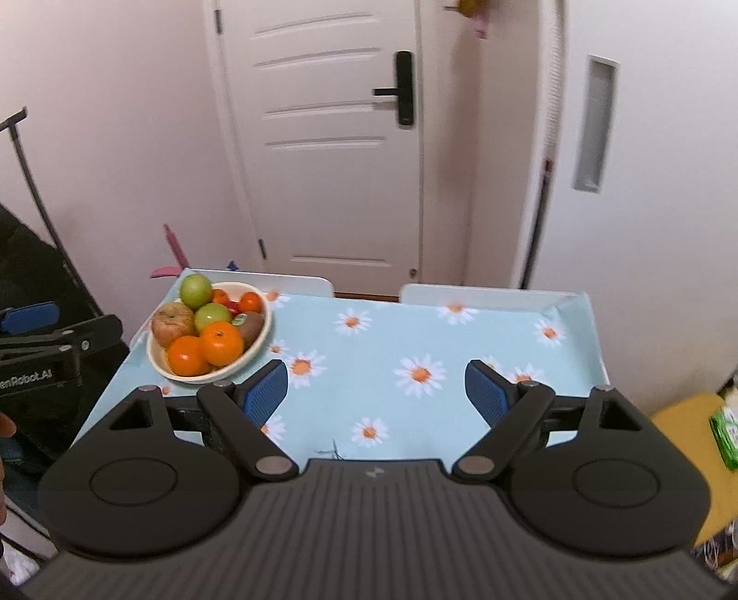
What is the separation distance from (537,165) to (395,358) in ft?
1.077

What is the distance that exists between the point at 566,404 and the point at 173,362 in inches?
17.40

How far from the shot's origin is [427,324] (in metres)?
0.481

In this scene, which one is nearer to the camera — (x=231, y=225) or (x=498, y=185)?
(x=498, y=185)

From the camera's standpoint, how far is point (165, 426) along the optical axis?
0.211 feet

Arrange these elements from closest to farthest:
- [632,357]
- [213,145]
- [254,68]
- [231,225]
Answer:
[632,357] → [254,68] → [213,145] → [231,225]

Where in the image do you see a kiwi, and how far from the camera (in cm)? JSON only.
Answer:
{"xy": [251, 323], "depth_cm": 44.5}

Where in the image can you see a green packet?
(724, 434)

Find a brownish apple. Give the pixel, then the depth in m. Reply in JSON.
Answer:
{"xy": [172, 318], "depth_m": 0.427}

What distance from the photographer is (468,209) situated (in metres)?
1.322

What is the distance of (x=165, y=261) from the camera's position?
1047 mm

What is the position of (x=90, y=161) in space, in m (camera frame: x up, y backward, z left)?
(0.335, -0.660, 0.775)

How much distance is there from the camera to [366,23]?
940 millimetres

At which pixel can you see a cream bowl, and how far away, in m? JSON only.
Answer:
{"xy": [258, 344], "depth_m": 0.424}

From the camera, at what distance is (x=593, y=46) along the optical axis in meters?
0.294

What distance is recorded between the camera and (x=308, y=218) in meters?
1.482

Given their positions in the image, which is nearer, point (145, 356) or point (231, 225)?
point (145, 356)

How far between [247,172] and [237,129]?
203 mm

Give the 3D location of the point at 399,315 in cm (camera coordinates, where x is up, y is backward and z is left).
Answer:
(-4.6, -49.9, -3.9)

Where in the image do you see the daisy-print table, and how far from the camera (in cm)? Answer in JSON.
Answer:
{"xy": [415, 341], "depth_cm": 45.8}

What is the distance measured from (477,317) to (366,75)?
99.2cm

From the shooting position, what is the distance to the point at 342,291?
1.718 metres
